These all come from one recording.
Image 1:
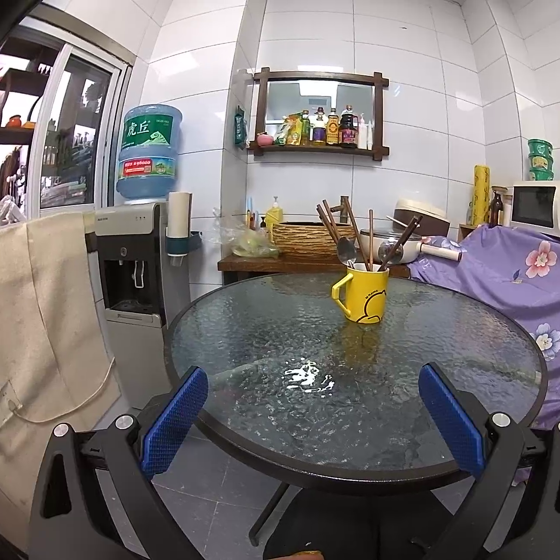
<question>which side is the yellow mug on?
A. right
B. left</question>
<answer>A. right</answer>
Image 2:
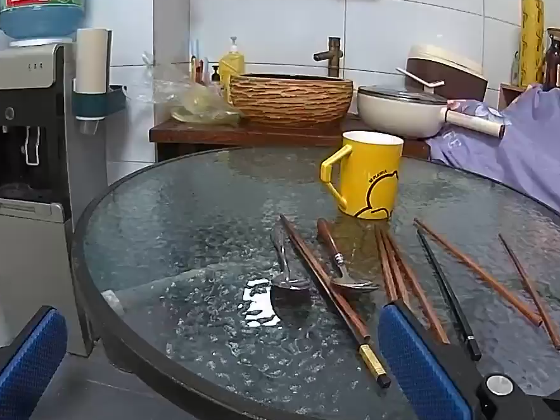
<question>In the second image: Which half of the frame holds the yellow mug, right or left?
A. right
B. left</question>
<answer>A. right</answer>
